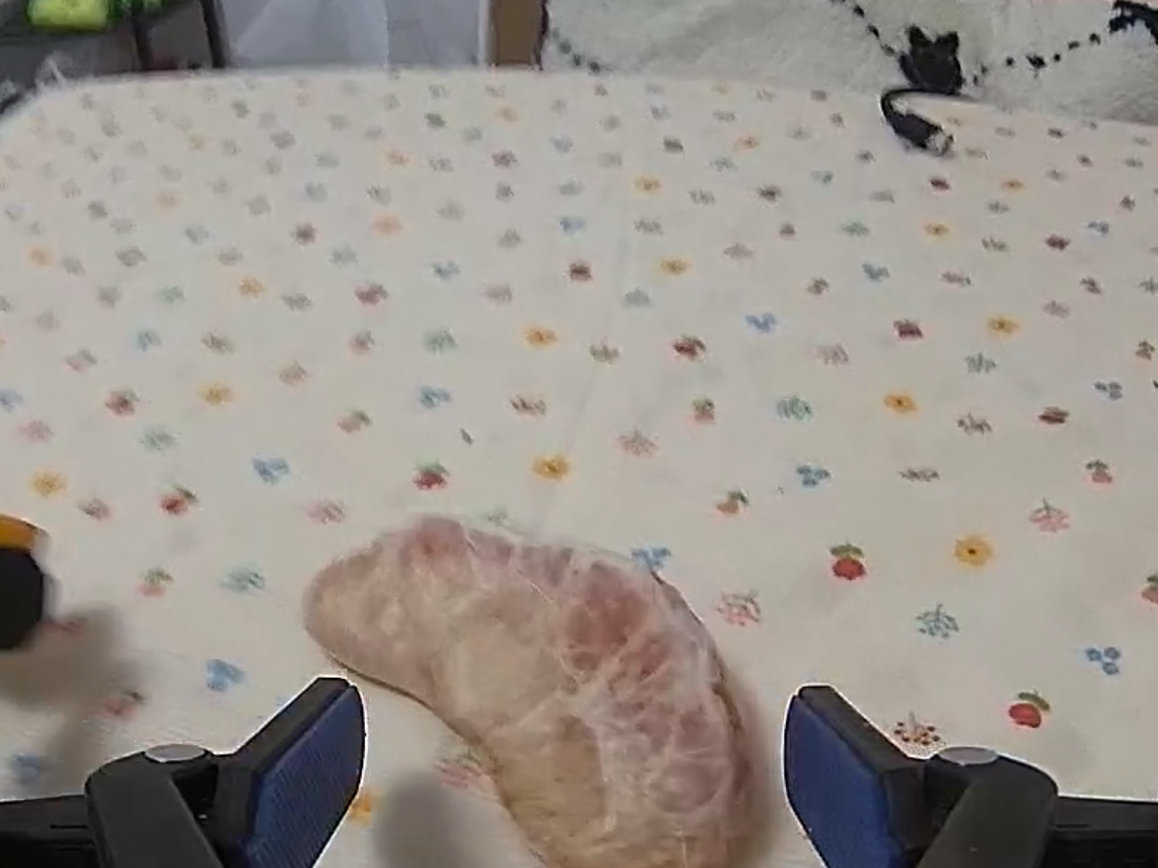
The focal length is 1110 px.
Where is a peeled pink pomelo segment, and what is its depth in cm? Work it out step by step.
Position in the image: (581, 679)
Edge pixels: (483, 761), (661, 580)
Apparent span = √((661 − 483)² + (761 − 580)²) = 254 px
Real span ≈ 4.0 cm
Depth = focal length × real span / apparent span = 1110 × 4.0 / 254 = 17.5 cm
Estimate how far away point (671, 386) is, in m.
0.254
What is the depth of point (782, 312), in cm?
27.6
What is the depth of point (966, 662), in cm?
18.6
